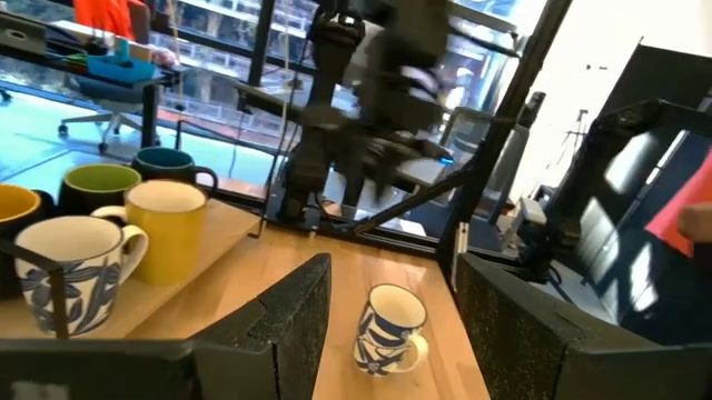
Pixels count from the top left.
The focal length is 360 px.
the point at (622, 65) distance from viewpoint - 308.6 cm
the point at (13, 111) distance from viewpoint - 291.5 cm
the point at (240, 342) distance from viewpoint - 5.7 cm
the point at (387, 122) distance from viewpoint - 41.3 cm
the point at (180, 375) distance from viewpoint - 3.6 cm
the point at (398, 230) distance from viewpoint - 91.5 cm
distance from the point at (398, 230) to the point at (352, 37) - 47.4 cm
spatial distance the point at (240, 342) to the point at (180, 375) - 2.2 cm
